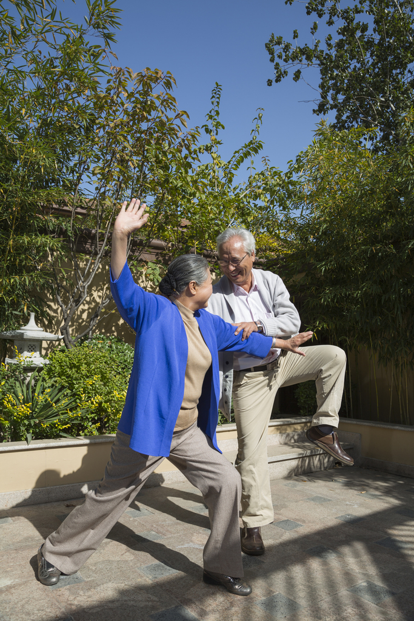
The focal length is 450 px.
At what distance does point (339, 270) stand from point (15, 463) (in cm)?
388

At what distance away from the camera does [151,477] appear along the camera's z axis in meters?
3.83

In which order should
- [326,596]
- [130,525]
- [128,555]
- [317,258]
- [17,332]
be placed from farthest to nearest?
[317,258]
[17,332]
[130,525]
[128,555]
[326,596]

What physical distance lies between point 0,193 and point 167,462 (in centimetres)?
302

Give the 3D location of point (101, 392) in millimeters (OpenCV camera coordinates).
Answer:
(-935, 728, 3963)

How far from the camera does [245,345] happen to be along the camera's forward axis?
2.53 m

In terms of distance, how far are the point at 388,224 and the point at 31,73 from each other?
3.99 meters

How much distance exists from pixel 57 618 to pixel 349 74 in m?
15.5

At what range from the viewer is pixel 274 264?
6340mm

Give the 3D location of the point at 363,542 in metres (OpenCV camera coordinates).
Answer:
(0.97, 1.44, 2.77)

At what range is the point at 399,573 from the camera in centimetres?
236

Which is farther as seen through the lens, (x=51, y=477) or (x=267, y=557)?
(x=51, y=477)

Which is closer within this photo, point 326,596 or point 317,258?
point 326,596

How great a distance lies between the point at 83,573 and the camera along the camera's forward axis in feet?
7.45

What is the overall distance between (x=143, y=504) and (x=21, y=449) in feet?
3.27

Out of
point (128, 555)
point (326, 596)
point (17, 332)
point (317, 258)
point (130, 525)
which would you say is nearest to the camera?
point (326, 596)

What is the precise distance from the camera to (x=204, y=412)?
2354 millimetres

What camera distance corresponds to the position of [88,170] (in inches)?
204

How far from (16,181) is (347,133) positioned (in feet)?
19.4

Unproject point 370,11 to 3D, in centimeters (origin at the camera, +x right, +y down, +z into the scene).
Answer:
(468, -854, 1279)

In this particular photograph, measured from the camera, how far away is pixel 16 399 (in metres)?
3.65

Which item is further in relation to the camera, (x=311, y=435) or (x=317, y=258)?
(x=317, y=258)

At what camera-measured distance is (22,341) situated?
166 inches
